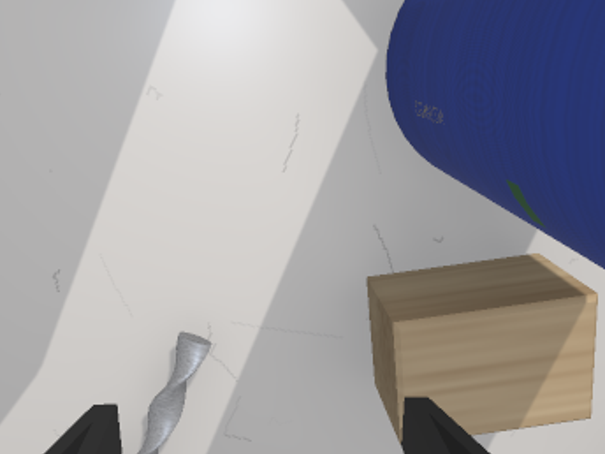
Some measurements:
Question: Between the spot at pixel (437, 256) and the block at pixel (486, 342), which is further from where the shot was taken?
Options: the spot at pixel (437, 256) | the block at pixel (486, 342)
Answer: the spot at pixel (437, 256)

Question: please estimate depth for the spot at pixel (166, 259)
Options: 756 mm | 177 mm | 1564 mm | 366 mm
Answer: 177 mm

Question: The spot at pixel (437, 256) to the block at pixel (486, 342), how far?
Options: 164 mm | 346 mm | 77 mm | 37 mm
Answer: 37 mm

Question: Estimate the distance from the camera to the spot at pixel (240, 87).
Options: 165 mm | 81 mm | 235 mm | 116 mm
Answer: 165 mm

Question: How much is the distance from the spot at pixel (166, 259) to the spot at pixel (71, 83)?
Options: 56 mm | 38 mm
Answer: 56 mm

Question: Give me the range from the camera to the spot at pixel (71, 83).
Options: 39 mm | 160 mm | 79 mm
Answer: 160 mm

